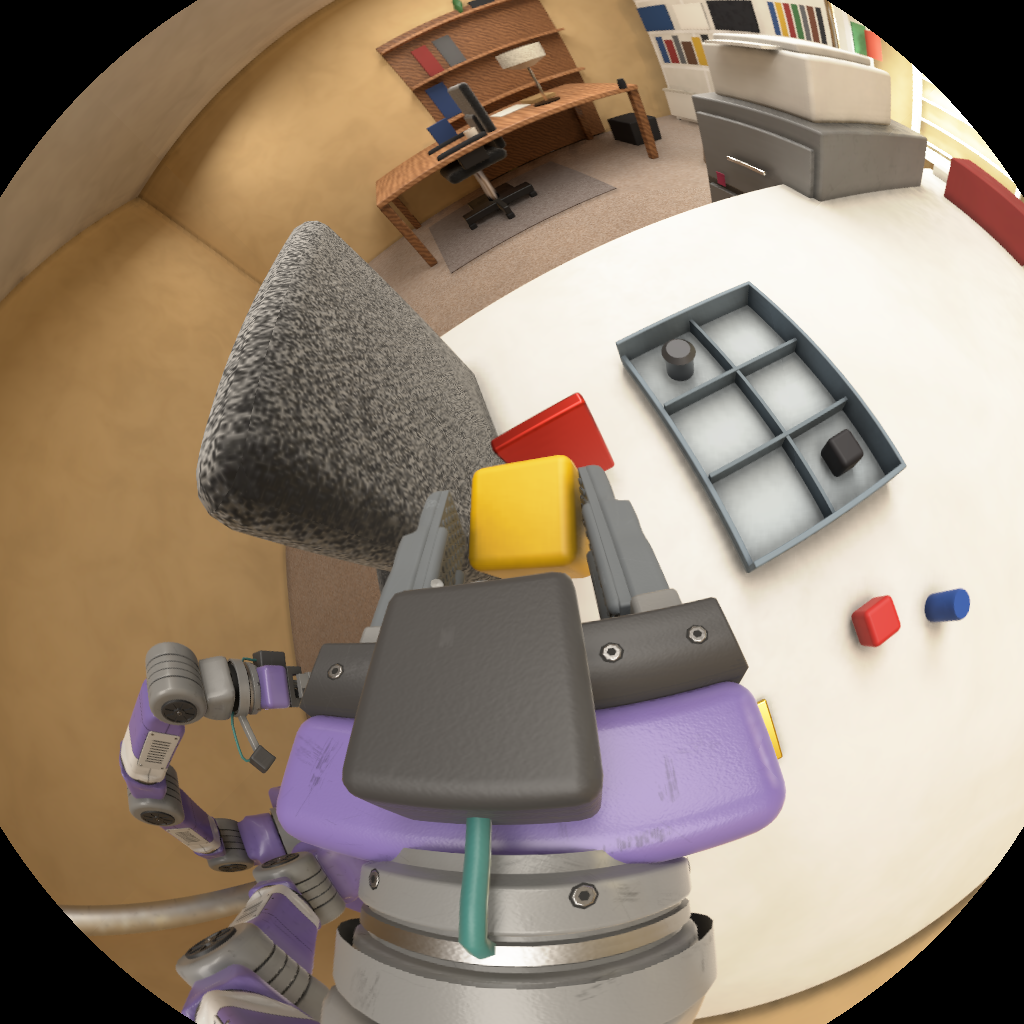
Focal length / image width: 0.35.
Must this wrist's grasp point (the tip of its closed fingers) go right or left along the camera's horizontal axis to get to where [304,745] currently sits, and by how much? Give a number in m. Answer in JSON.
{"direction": "left", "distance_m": 0.045}

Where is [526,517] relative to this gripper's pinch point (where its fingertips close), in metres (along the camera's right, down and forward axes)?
(0.003, 0.005, -0.006)

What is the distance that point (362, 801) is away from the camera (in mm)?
45

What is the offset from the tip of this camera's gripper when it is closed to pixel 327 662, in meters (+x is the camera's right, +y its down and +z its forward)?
(-0.047, 0.039, -0.085)

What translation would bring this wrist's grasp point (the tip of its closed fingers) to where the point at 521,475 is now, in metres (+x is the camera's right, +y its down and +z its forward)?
(0.001, -0.013, 0.001)

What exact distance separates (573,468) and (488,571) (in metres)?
0.059

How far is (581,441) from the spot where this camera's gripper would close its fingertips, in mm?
250

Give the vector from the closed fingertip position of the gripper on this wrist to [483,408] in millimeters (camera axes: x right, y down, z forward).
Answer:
(-53, -178, 458)

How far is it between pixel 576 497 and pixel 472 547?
51mm

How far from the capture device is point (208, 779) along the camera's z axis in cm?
91.6

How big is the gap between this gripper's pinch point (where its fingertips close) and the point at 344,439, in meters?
0.139

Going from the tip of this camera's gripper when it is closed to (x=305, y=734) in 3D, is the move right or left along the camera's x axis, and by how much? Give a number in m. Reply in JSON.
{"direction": "left", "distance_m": 0.046}

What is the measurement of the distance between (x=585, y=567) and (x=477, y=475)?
6.6 cm

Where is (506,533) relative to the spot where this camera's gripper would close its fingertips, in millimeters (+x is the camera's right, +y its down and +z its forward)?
(-5, 12, -4)

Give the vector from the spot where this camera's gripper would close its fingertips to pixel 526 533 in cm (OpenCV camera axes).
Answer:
(0.3, 1.2, -0.8)

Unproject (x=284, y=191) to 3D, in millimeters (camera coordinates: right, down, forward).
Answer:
(-2165, -3051, 1976)

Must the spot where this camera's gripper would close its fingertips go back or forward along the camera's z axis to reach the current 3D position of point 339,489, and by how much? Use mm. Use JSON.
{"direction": "forward", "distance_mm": 44}

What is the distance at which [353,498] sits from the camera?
212mm

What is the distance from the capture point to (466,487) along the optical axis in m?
0.380

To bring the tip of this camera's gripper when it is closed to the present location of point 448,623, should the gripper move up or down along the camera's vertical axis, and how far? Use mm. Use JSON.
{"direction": "down", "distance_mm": 19}
